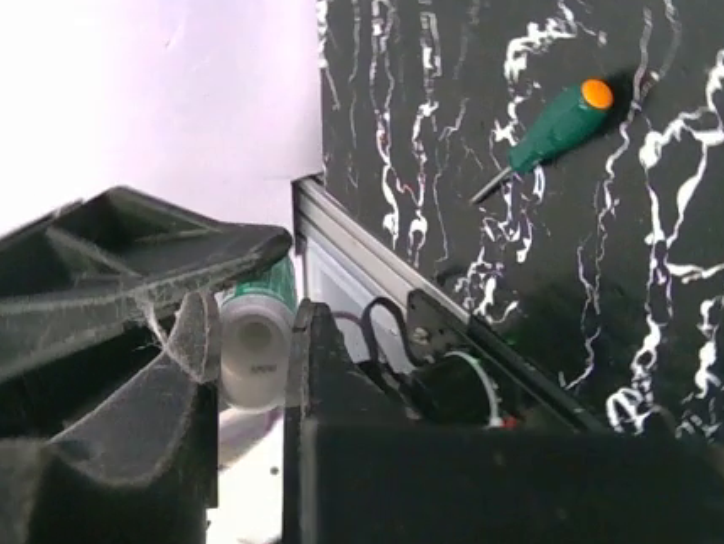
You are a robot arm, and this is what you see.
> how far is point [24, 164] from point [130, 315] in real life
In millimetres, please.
Around 515 mm.
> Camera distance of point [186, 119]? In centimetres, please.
About 66.9 cm.
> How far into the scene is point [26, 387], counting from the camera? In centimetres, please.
I'd estimate 19.5 cm.
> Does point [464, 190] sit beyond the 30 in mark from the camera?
No
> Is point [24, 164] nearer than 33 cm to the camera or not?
No
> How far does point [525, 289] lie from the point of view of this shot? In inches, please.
Roughly 20.1 in from the viewpoint.
